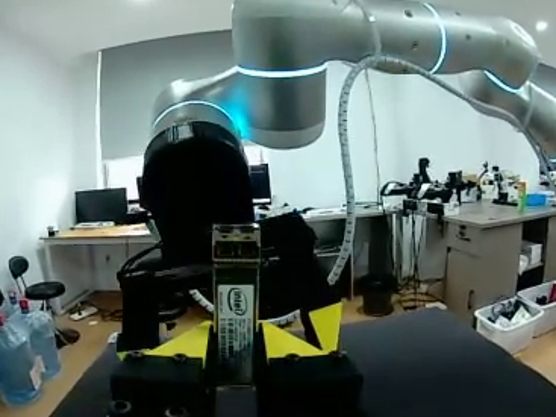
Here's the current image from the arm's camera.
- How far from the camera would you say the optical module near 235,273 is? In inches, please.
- Close to 4 inches.
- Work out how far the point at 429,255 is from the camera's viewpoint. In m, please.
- It's 2.15 metres away.
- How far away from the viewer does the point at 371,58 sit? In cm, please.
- I'd say 30 centimetres.
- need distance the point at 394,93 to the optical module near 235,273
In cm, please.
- They're about 323 centimetres apart.
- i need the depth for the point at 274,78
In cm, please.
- The depth is 29 centimetres.
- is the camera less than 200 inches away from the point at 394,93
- Yes
